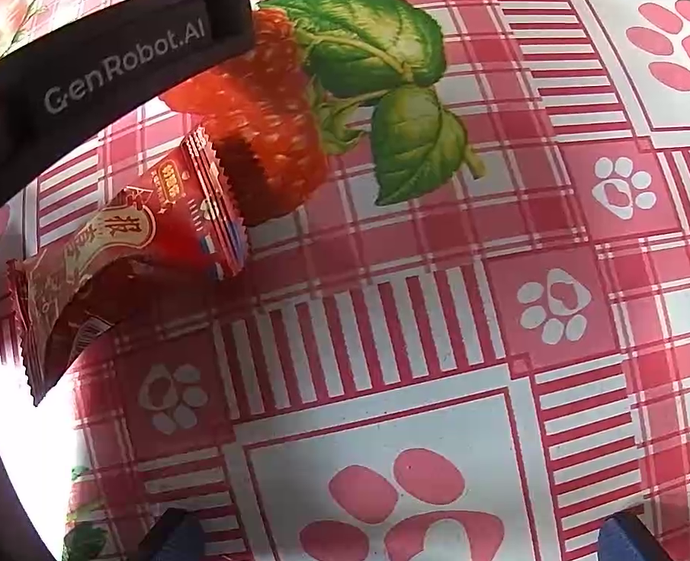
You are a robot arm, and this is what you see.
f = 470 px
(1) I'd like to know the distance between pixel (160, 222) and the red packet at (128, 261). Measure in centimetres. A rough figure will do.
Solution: 3 centimetres.
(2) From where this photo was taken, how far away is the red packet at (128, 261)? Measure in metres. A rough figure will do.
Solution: 0.22 metres.
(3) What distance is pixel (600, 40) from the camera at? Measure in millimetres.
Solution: 262 millimetres.
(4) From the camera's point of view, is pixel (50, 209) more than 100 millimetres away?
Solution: Yes.
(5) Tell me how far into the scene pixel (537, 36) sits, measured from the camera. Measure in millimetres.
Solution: 267 millimetres.
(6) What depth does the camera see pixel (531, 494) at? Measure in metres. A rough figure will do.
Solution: 0.21 metres.
